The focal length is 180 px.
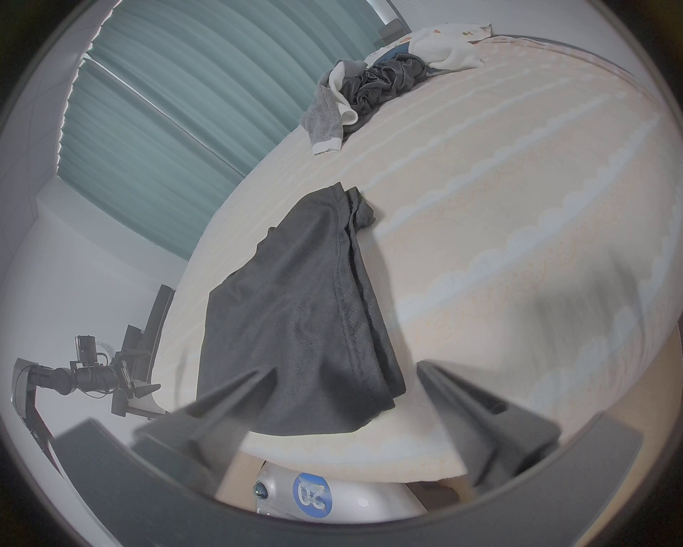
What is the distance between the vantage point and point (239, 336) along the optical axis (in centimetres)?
20.4

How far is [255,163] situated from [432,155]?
5.784 ft

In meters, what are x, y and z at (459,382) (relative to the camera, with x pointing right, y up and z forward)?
(0.057, -0.052, 0.072)

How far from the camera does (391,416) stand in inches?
3.47

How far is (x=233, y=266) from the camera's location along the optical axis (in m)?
0.356

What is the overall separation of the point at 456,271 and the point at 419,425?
0.300 ft

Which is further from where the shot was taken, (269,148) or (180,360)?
(269,148)

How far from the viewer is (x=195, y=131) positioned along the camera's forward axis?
3.414 feet

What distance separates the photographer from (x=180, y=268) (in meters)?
2.037

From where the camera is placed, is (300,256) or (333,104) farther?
(333,104)

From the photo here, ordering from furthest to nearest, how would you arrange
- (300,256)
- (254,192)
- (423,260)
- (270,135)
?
(270,135) > (254,192) > (300,256) > (423,260)

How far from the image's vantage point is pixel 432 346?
0.308 ft

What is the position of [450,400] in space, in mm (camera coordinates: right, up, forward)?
(48, -55, 63)

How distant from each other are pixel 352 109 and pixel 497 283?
0.415m

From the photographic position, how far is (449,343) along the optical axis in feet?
0.292

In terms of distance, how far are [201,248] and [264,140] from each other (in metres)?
1.059

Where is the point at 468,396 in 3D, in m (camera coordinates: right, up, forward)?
(0.055, -0.053, 0.061)

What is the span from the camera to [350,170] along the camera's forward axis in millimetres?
241

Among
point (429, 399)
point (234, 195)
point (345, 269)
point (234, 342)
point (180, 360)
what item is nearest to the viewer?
point (429, 399)

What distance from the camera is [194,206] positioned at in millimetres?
1607

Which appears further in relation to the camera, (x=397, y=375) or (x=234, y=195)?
(x=234, y=195)

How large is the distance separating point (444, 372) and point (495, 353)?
2.8 centimetres

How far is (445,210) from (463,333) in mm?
91
